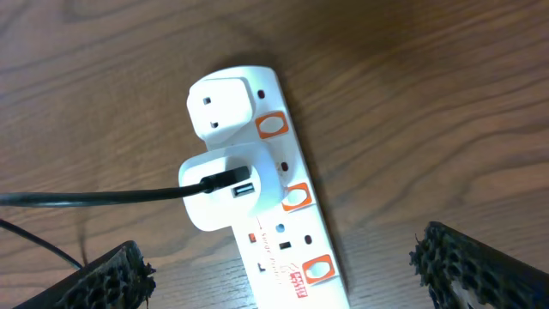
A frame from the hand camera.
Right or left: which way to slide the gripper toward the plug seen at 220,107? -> Confirmed: left.
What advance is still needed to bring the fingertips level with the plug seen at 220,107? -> 12.6 cm forward.
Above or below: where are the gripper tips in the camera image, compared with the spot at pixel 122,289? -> The gripper tips appear above the spot at pixel 122,289 in the camera image.
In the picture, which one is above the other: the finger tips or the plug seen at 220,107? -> The plug seen at 220,107 appears above the finger tips in the picture.
